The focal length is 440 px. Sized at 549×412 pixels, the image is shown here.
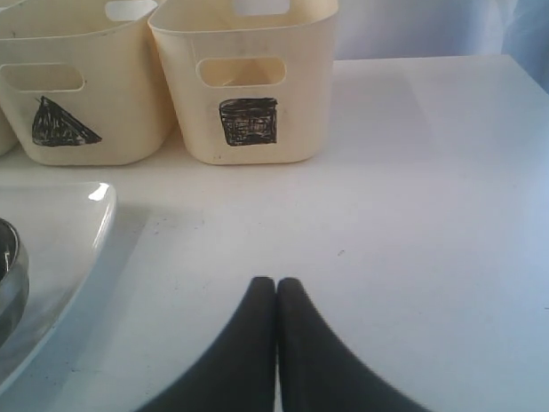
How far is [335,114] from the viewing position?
1.715 ft

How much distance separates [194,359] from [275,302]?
0.197m

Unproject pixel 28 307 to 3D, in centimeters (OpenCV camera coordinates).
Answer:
(-17.3, 7.1, 31.3)

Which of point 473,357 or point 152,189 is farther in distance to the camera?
point 152,189

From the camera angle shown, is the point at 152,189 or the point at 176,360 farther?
the point at 152,189

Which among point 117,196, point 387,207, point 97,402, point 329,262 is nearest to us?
point 97,402

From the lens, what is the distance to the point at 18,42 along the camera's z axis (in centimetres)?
36.2

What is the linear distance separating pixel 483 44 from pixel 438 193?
43.4cm

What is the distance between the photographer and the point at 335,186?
40.7 cm

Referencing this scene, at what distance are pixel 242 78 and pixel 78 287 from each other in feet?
1.287

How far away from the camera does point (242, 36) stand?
0.350m

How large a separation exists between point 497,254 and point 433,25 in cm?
49.1

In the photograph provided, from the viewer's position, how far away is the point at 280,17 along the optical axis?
0.572 meters

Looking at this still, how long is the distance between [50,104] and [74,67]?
0.169 ft

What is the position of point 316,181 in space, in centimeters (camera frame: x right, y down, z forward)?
(4.0, -2.3, 41.6)

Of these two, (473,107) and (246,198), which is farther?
(473,107)

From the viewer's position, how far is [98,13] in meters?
0.574

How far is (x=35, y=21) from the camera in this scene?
50.6 centimetres

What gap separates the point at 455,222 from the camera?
35.7cm

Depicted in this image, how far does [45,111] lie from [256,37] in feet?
0.701

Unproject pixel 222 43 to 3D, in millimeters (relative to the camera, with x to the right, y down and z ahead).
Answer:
(-42, -133, 354)

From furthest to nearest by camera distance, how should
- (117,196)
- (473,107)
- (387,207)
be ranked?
(473,107) > (117,196) > (387,207)

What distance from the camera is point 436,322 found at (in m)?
0.283
